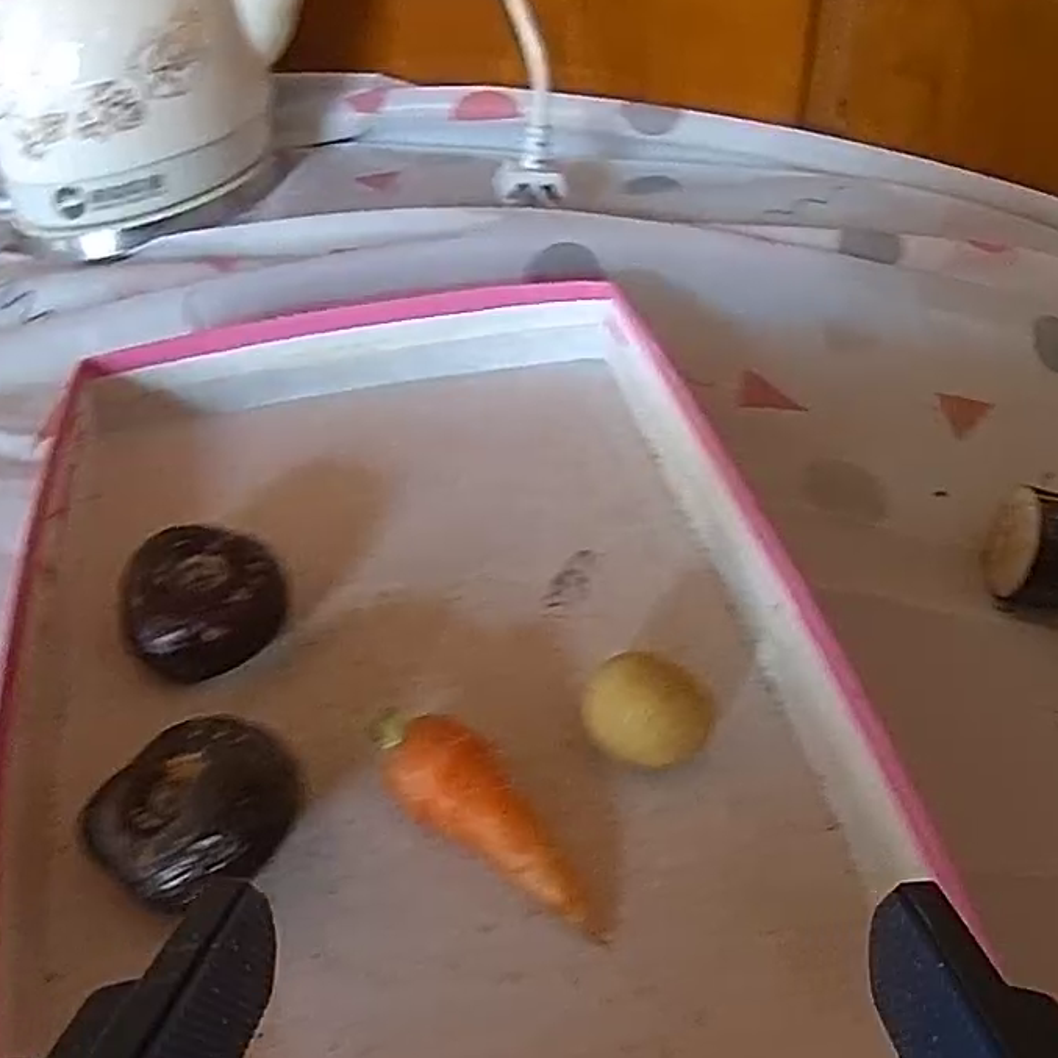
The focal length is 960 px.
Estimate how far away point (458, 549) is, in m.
0.269
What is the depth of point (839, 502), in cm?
30.0
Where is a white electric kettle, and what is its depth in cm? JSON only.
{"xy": [125, 67], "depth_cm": 34.3}
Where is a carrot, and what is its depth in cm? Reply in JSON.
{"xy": [480, 802], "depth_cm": 19.8}
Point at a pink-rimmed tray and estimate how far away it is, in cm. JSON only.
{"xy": [743, 513], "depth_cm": 24.4}
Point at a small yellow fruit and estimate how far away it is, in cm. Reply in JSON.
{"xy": [649, 708], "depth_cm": 21.0}
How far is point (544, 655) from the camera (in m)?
0.245
